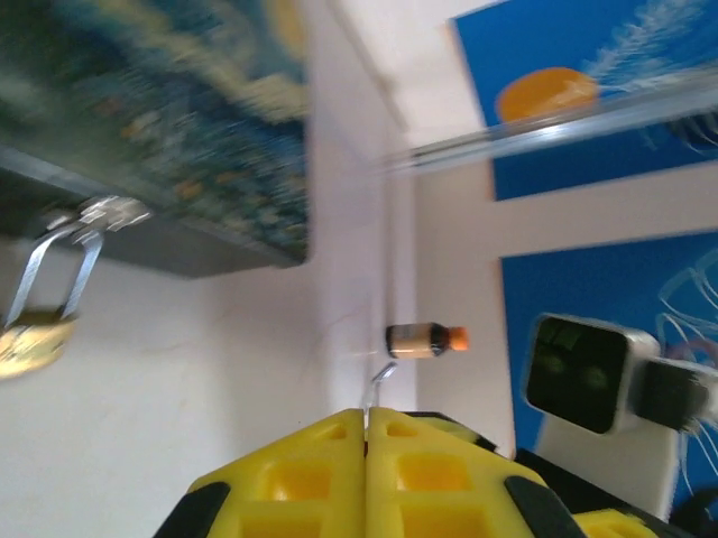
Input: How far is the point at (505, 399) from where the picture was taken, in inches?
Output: From the viewpoint of this photo, the point at (505, 399) is 26.8 inches away.
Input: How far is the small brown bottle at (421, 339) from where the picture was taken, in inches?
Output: From the viewpoint of this photo, the small brown bottle at (421, 339) is 21.6 inches away.
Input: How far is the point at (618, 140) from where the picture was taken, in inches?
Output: From the viewpoint of this photo, the point at (618, 140) is 29.8 inches away.
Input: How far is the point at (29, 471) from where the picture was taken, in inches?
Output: From the viewpoint of this photo, the point at (29, 471) is 7.4 inches away.
